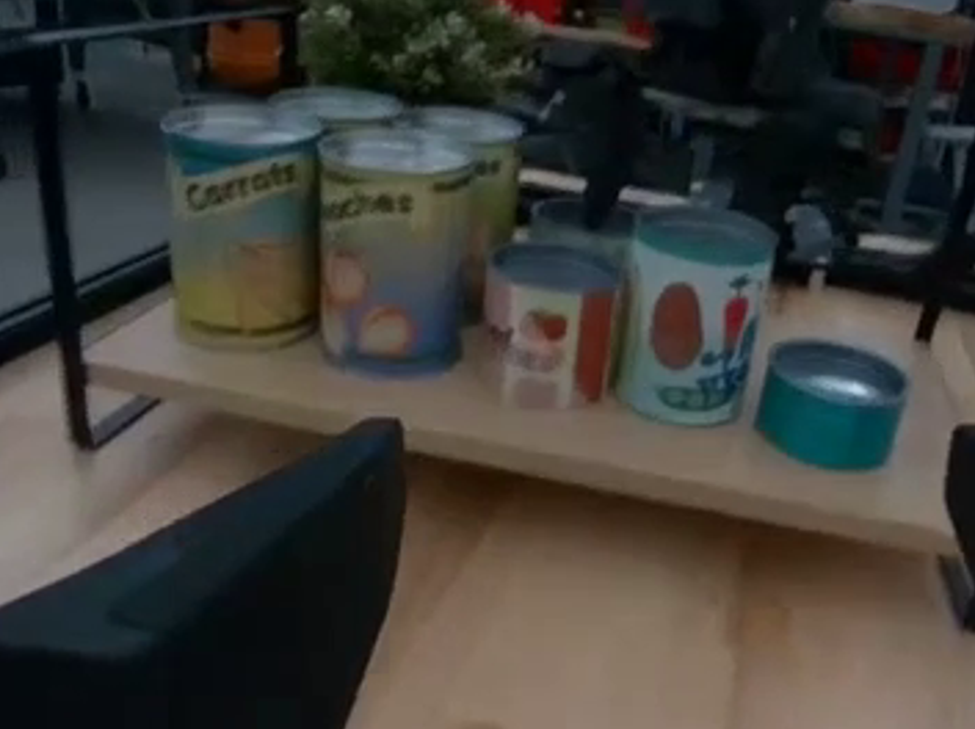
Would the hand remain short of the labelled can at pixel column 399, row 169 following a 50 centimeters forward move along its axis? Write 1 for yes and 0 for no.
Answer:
0
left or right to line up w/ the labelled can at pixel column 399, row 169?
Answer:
left
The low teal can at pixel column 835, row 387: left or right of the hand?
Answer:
right
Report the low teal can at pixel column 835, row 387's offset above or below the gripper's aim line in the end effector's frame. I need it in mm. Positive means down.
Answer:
105
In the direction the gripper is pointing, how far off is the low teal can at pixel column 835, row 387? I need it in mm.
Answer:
257
